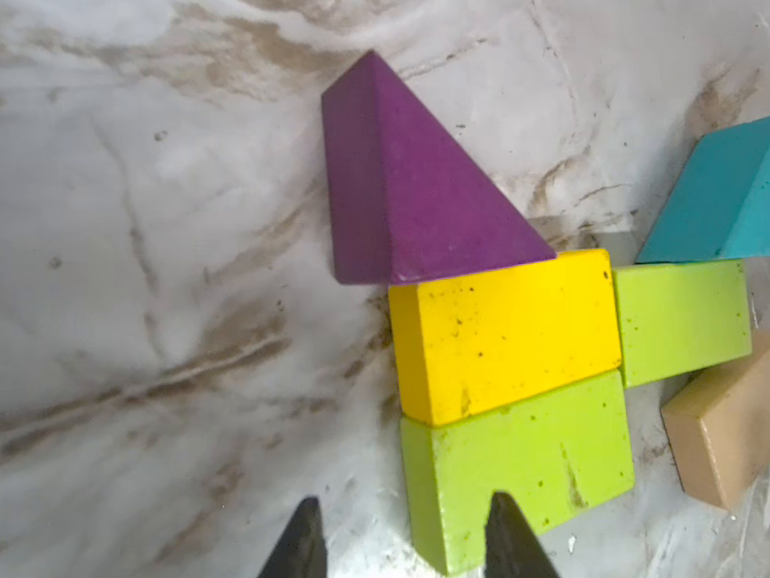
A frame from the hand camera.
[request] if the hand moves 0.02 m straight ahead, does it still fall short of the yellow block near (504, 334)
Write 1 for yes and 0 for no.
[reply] 1
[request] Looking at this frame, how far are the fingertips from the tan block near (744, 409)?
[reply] I estimate 0.127 m.
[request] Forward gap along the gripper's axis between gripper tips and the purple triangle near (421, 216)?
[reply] Roughly 0.026 m ahead of the tips.
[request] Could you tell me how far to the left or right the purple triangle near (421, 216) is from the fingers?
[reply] It's 0.003 m to the right.
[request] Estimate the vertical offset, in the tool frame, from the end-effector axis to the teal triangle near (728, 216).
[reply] You'd move 0.021 m up.
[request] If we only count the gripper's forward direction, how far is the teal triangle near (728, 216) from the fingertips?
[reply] Roughly 0.075 m.
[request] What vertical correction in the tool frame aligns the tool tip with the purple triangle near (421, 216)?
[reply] It's 0.045 m up.
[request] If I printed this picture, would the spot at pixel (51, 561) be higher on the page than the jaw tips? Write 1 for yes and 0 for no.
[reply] 0.
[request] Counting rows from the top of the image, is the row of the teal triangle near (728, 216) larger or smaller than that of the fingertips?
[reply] The row number is smaller for the teal triangle near (728, 216).
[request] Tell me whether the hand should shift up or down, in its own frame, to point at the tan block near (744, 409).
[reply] Shift down.
